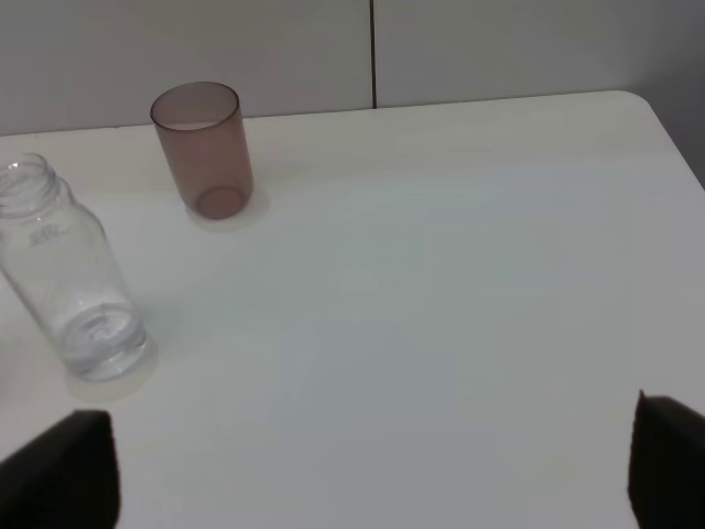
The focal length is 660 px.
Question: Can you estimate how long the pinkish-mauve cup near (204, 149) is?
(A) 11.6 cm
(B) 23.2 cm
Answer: A

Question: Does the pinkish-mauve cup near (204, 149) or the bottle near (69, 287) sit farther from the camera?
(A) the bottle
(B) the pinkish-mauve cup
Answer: B

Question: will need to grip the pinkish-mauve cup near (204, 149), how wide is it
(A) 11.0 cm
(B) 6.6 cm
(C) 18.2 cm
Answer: B

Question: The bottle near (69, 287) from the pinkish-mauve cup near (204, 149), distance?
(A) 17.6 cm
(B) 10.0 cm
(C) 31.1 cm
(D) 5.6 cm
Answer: A

